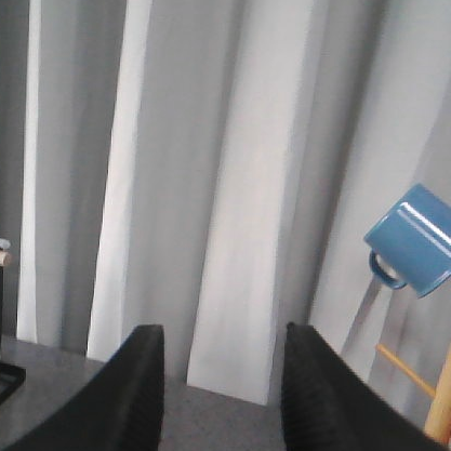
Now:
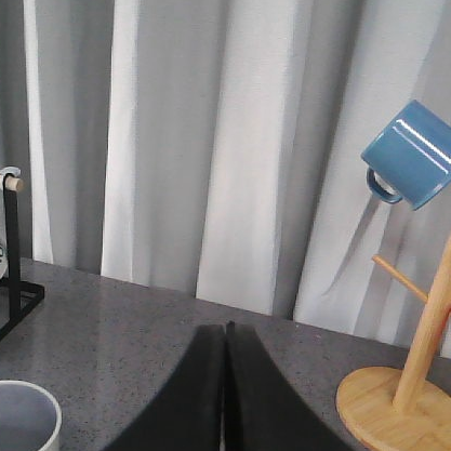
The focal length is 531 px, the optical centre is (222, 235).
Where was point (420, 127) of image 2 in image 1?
[425, 212]
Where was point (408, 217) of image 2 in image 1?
[411, 302]
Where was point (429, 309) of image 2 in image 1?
[438, 405]
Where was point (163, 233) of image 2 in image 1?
[155, 311]
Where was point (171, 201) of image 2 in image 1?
[165, 278]
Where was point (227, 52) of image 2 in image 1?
[227, 132]
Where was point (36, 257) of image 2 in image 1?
[19, 336]
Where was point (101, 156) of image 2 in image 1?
[94, 230]
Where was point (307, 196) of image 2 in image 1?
[306, 277]
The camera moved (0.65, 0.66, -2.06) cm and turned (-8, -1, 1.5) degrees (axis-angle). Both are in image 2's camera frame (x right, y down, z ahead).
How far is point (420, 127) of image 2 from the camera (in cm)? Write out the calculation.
Match in image 1: (425, 212)
Lens distortion: small
Corrected for the turn = (425, 212) rotated by (8, 1, -1.5) degrees = (438, 131)
Parallax in x = 438 − 420 = 18 px
Pixels from centre = 438 − 222 = 216 px
Depth = (focal length × move right − pixels from centre × move ahead) / parallax = (531 × 0.65 − 216 × (-2.06)) / 18 = (345.15 − (-444.96)) / 18 = 790.11 / 18 = 43.9 cm
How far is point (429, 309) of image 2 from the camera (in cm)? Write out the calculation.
Match in image 1: (438, 405)
Lens distortion: small
Corrected for the turn = (438, 405) rotated by (8, 1, -1.5) degrees = (445, 322)
Parallax in x = 445 − 429 = 16 px
Pixels from centre = 445 − 222 = 223 px
Depth = (focal length × move right − pixels from centre × move ahead) / parallax = (531 × 0.65 − 223 × (-2.06)) / 16 = (345.15 − (-459.38)) / 16 = 804.53 / 16 = 50.3 cm
